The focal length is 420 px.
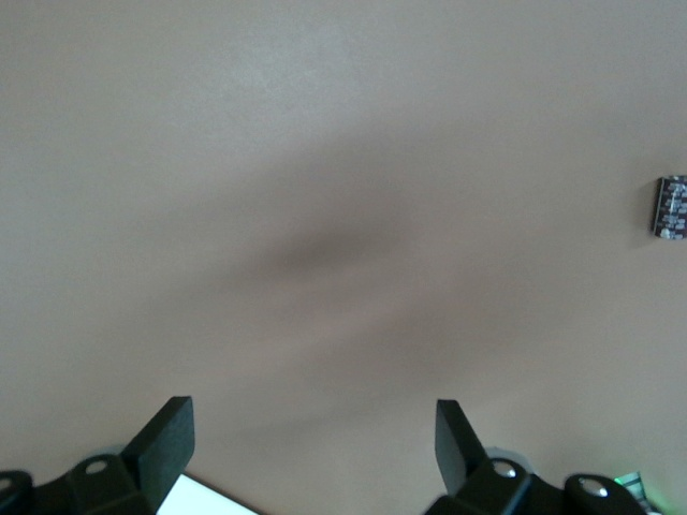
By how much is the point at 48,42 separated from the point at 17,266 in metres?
0.206

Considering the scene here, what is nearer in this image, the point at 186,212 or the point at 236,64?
the point at 236,64

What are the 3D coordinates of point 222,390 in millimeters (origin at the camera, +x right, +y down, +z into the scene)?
(-136, 145, 457)

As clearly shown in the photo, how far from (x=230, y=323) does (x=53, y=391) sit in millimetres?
206

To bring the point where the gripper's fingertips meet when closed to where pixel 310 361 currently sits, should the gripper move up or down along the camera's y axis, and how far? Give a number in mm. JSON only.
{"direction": "down", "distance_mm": 52}

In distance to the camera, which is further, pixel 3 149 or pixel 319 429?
pixel 319 429

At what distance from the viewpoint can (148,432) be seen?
124mm

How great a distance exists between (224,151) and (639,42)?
15.50 inches

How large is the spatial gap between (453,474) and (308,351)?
0.335m

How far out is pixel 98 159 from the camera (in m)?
0.369

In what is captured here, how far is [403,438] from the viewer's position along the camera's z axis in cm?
50.1

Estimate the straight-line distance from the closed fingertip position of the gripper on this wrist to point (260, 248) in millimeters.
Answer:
266

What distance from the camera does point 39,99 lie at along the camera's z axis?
35.0 centimetres

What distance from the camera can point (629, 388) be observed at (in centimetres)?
51.0

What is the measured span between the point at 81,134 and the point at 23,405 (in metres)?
0.300

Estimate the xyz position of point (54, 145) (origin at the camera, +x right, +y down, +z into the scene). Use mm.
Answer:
(-257, -100, 362)

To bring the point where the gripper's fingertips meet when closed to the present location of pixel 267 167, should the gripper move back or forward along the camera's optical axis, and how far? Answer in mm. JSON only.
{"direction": "forward", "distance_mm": 221}

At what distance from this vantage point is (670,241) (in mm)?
449

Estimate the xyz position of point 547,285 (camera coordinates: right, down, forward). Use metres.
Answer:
(0.221, 0.029, 0.453)

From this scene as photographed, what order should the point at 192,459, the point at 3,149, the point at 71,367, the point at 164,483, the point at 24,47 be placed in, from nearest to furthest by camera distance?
1. the point at 164,483
2. the point at 24,47
3. the point at 3,149
4. the point at 71,367
5. the point at 192,459

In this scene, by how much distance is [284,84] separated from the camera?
1.192ft

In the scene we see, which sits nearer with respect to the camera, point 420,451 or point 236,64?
point 236,64

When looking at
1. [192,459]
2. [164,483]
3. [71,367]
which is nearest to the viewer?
[164,483]

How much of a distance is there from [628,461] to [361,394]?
1.265 ft

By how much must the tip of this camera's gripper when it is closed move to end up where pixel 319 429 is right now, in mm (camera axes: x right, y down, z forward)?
(-21, 141, 323)

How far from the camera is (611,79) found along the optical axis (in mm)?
388

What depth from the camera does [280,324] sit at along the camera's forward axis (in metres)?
0.438
